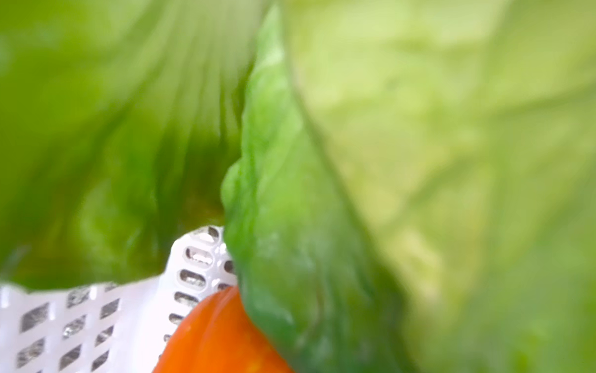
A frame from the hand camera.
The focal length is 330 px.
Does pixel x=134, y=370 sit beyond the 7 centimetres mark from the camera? yes
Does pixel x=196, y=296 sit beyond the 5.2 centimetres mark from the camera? yes
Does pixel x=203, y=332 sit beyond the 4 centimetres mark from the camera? yes
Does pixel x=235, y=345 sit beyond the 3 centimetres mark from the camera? yes
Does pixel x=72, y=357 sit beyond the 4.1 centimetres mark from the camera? yes
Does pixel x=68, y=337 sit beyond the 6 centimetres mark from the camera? yes
